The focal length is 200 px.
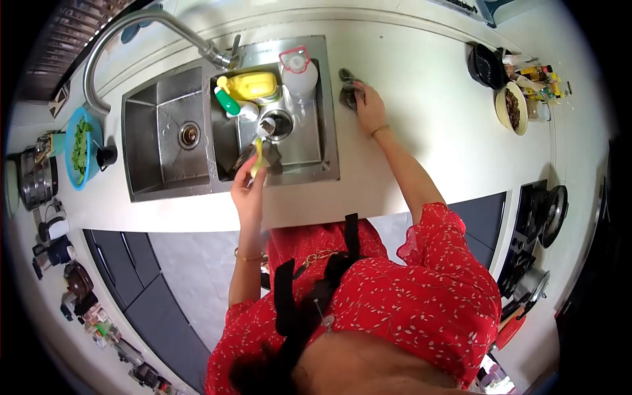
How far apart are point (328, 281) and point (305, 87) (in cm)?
45.6

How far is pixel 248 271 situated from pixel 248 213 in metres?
0.12

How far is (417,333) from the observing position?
129mm

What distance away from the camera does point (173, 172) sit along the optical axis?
0.70m

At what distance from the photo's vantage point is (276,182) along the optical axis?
708 millimetres

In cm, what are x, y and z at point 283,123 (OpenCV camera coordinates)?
(-10.6, -21.3, 66.4)

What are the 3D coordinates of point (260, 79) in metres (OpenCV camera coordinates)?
(-0.139, -0.273, 0.455)

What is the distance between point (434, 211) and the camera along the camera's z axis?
275 mm

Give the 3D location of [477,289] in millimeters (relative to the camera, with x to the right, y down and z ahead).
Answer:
(161, 103, 131)

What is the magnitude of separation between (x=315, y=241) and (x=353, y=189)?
17.1cm

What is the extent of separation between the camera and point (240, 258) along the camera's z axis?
14.14 inches

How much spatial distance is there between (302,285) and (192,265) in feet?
5.12

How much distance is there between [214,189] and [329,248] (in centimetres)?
35.4

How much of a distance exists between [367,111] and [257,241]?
1.173 feet

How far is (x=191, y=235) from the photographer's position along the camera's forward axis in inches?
51.44

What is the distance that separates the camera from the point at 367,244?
0.48m

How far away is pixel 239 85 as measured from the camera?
0.48 metres

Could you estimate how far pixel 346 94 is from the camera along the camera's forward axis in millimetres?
461
